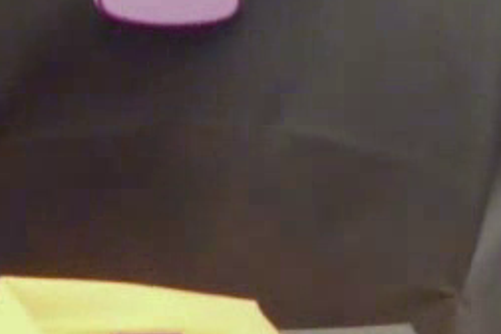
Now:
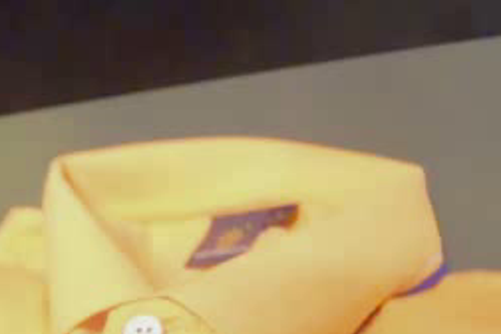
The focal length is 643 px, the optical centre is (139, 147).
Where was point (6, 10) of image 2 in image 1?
out of view
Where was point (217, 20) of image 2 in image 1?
[99, 230]
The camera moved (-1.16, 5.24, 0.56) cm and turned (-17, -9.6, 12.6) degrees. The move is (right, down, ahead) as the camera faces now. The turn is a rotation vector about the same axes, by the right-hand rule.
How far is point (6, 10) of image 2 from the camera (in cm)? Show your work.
Same point in image 1: out of view, so can't triangulate
Depth ≈ 67.6 cm
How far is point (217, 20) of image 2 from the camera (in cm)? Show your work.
Same point in image 1: (99, 230)
Lens distortion: too large to triangulate
Depth ≈ 70.5 cm
